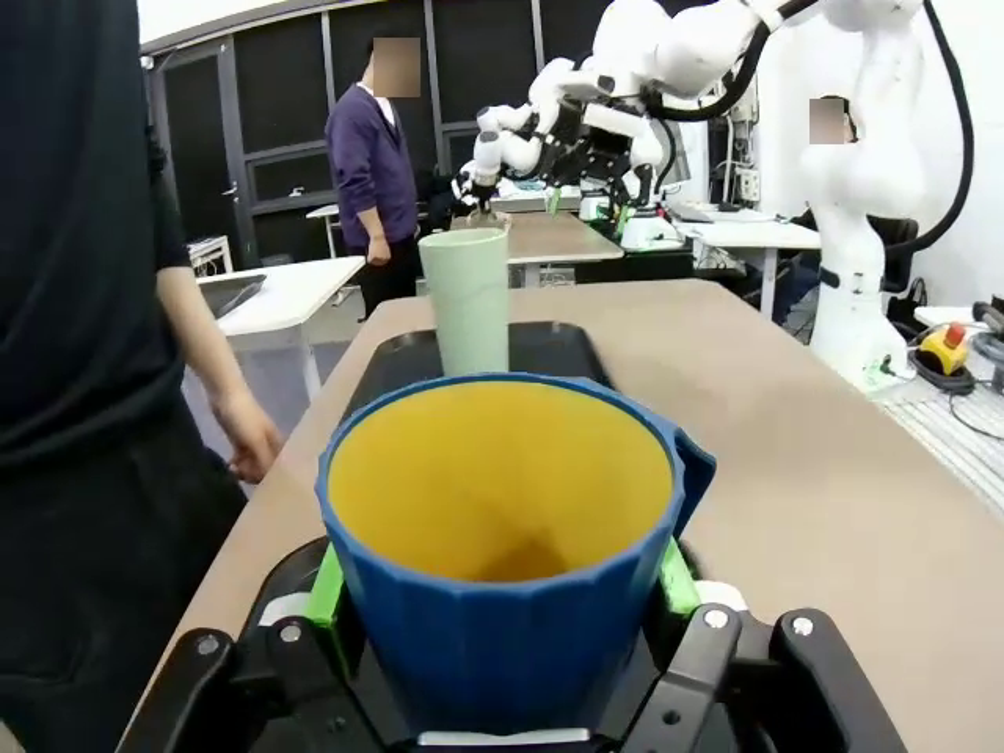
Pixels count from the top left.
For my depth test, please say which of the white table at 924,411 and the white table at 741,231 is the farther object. the white table at 741,231
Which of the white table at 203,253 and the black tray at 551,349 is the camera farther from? the white table
